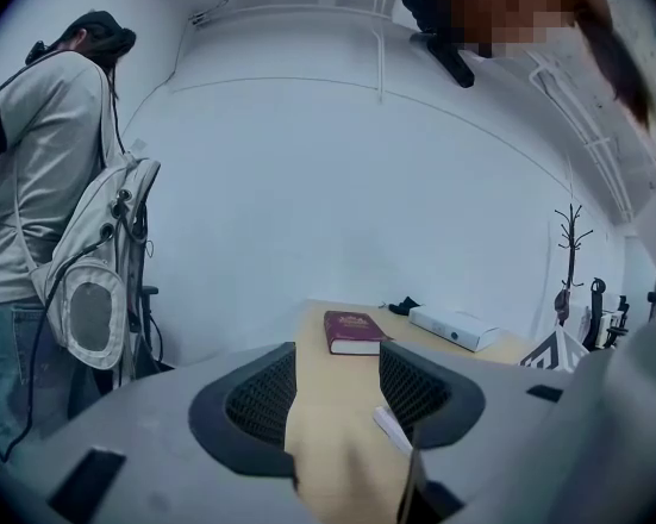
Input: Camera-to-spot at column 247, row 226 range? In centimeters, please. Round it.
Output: About 87 cm from the camera.
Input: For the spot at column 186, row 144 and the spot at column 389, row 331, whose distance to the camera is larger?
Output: Probably the spot at column 186, row 144.
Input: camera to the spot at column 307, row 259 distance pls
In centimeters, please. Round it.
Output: Around 90 cm.
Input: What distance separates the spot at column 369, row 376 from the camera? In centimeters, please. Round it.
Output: Close to 34 cm.
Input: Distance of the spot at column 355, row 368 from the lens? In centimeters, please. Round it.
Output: 37 cm, roughly.
